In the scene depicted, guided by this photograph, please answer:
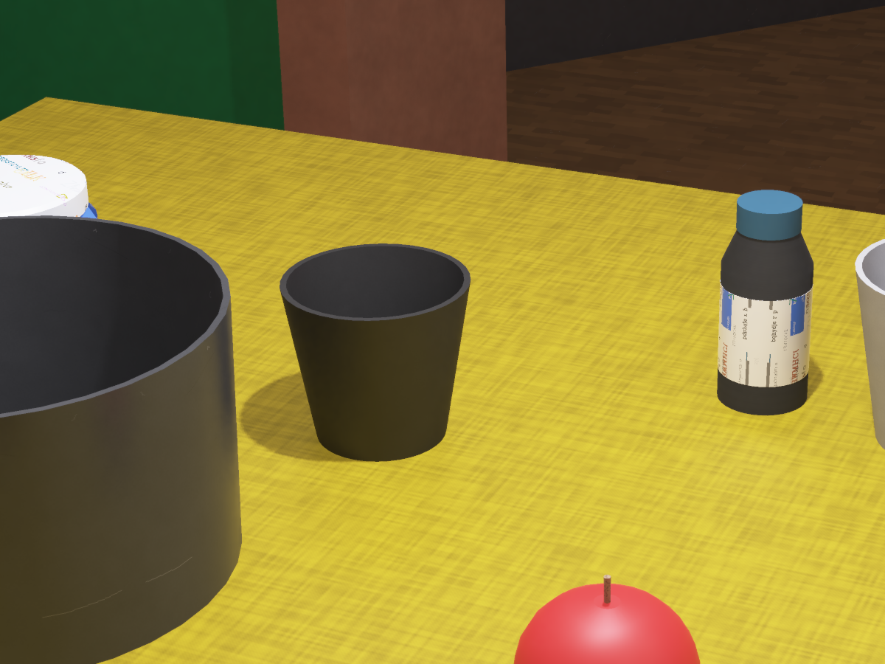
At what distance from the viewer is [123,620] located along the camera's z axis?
32.86 inches

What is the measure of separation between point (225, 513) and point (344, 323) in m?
0.109

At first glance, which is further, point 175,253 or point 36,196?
point 36,196

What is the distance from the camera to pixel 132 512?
81.9 centimetres

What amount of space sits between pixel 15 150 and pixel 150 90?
2.076m

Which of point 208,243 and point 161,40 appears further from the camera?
point 161,40

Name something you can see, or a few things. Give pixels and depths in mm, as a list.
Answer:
- cup [378, 361]: 946 mm

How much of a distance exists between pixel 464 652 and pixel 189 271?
0.209m

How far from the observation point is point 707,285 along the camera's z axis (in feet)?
3.761

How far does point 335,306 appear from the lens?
3.315ft

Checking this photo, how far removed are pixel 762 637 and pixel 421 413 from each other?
0.673 feet

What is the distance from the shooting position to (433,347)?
0.953 metres

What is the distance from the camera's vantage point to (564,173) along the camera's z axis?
1304mm

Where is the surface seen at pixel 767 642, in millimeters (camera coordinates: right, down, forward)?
(127, 121, 836)

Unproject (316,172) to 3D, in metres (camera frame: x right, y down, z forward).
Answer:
(-0.077, -0.098, 1.317)

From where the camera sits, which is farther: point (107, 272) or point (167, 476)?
point (107, 272)

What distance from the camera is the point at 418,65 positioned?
8.409ft

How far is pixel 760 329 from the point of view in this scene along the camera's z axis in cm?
99.1
